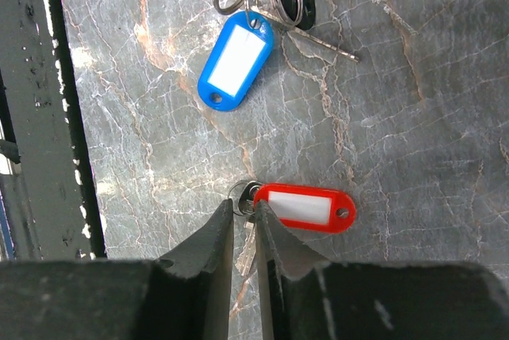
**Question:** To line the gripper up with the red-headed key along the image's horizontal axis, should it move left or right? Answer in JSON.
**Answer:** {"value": "right"}

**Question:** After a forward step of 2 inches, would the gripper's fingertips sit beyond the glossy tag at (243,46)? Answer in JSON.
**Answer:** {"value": true}

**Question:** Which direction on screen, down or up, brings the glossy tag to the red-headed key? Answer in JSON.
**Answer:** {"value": "down"}

